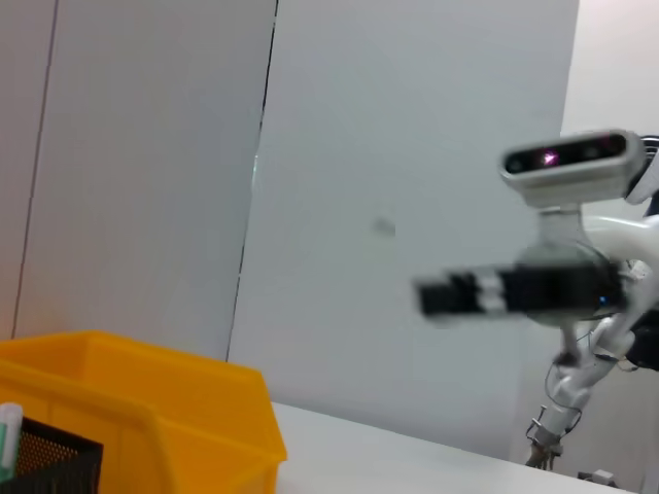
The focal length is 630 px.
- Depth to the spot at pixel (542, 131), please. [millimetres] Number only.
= 808
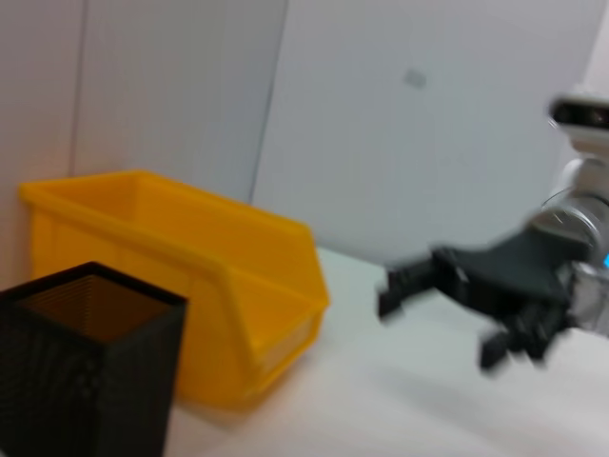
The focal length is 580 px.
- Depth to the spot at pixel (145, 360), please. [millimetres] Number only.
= 310
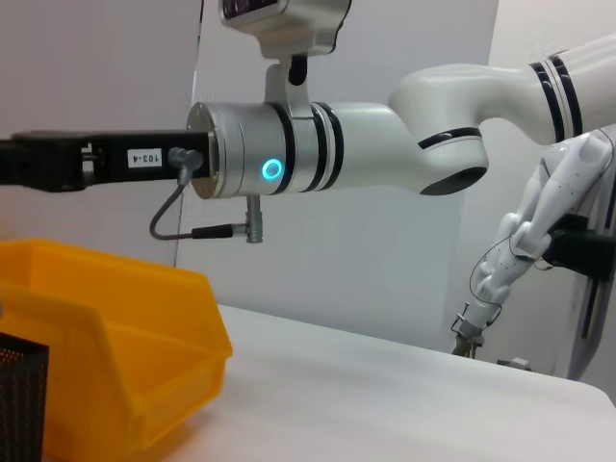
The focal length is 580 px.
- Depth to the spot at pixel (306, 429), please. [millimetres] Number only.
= 511
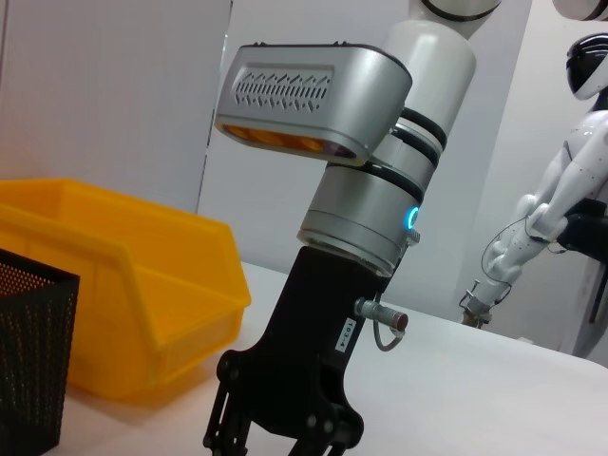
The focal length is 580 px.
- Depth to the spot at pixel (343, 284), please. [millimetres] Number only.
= 298
